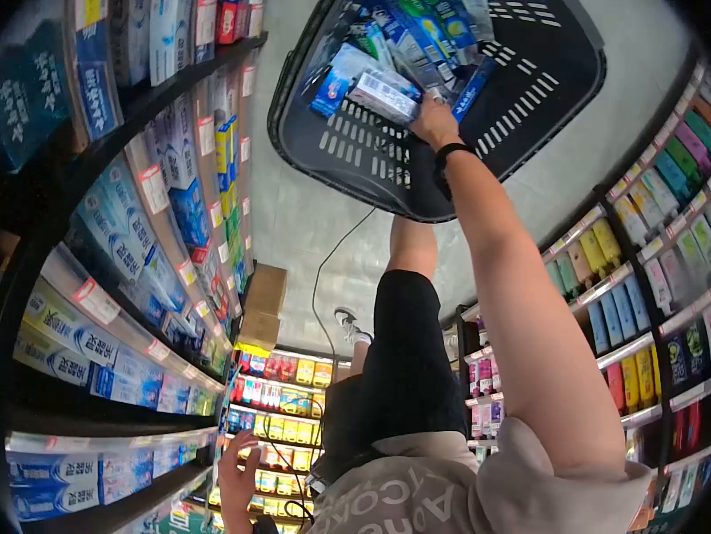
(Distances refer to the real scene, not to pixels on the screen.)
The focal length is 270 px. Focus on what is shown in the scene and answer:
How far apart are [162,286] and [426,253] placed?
23.35 inches

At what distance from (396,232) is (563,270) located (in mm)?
885

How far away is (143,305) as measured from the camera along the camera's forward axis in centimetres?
44.7

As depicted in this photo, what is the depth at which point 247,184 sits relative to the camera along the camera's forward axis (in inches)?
36.04

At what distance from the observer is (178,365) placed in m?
0.56

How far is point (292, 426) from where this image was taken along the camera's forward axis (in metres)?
2.27

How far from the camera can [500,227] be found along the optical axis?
0.844 ft

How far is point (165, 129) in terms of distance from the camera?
1.183 feet

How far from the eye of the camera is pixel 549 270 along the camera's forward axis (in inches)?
39.52

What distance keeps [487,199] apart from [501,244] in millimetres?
69

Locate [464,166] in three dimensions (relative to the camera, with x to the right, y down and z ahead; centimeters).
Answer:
(15.2, -13.9, 34.1)

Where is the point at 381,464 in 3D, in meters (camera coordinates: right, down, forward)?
(0.035, 0.242, 0.272)

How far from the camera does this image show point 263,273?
4.652ft

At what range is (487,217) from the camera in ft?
0.91

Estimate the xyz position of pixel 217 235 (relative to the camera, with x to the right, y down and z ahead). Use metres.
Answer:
(-0.410, -0.095, 0.738)

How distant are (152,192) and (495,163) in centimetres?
66.2
